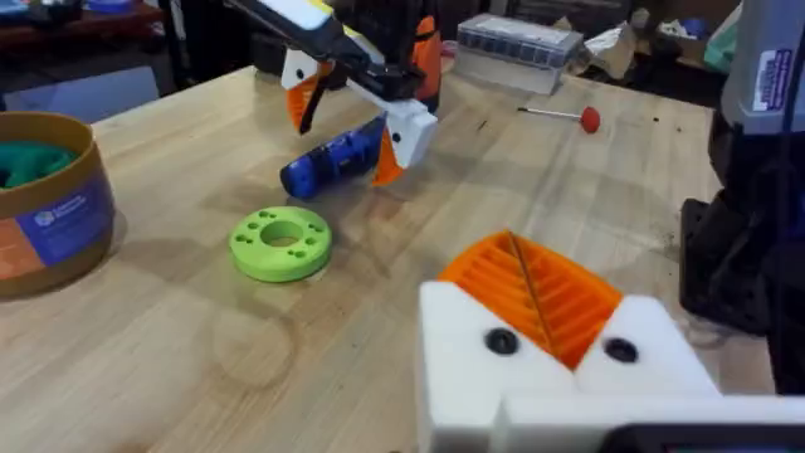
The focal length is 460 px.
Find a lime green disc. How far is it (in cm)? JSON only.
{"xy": [281, 239], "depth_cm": 43.4}
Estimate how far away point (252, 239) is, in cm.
40.4
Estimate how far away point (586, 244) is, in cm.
47.3
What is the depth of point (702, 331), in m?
0.391
